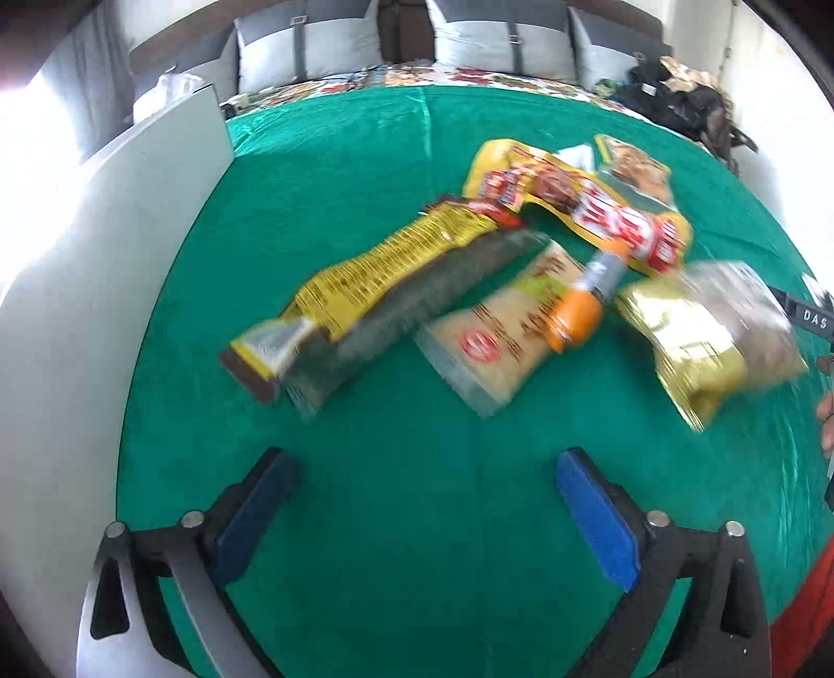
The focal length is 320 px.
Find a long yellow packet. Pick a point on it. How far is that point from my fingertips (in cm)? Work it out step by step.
Where the fingertips would meet: pixel (420, 441), depth: about 13.1 cm
Long yellow packet: pixel (380, 266), depth: about 12.5 cm
Forward = object depth - fingertip depth = 12.5 - 13.1 = -0.6 cm
Right of the fingertips: about -1.6 cm
Down from the fingertips: about -7.2 cm
Total distance = sqrt(forward^2 + right^2 + down^2) = sqrt((-0.6)^2 + (-1.6)^2 + (-7.2)^2) = 7.4 cm
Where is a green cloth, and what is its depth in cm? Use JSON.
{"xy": [365, 183], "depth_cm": 20.4}
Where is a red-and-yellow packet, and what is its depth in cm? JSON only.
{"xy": [589, 208], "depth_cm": 15.5}
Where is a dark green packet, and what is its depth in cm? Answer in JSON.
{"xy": [411, 297], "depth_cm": 12.7}
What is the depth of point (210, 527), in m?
0.06
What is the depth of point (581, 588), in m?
0.09
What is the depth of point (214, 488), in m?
0.10
